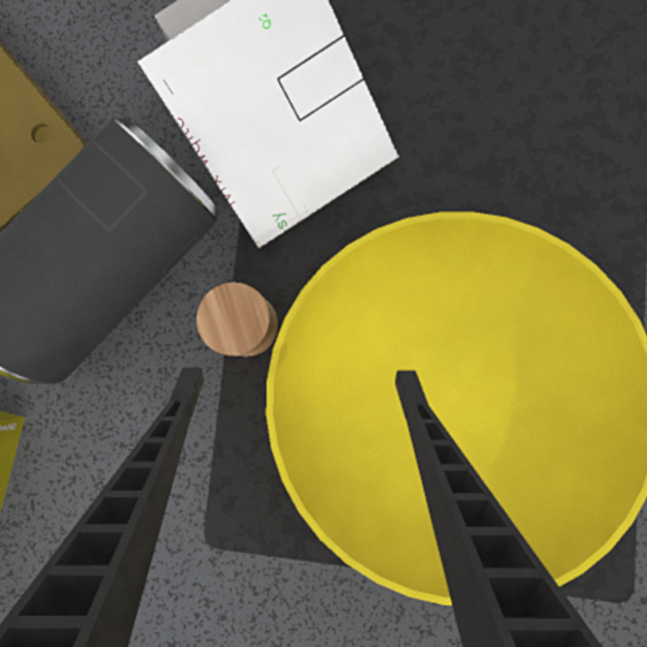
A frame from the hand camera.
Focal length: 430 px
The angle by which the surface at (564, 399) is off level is 37°.
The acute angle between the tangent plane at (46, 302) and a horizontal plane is 33°.
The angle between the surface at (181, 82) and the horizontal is 30°.
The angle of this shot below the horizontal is 85°.
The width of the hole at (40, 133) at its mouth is 1 cm.
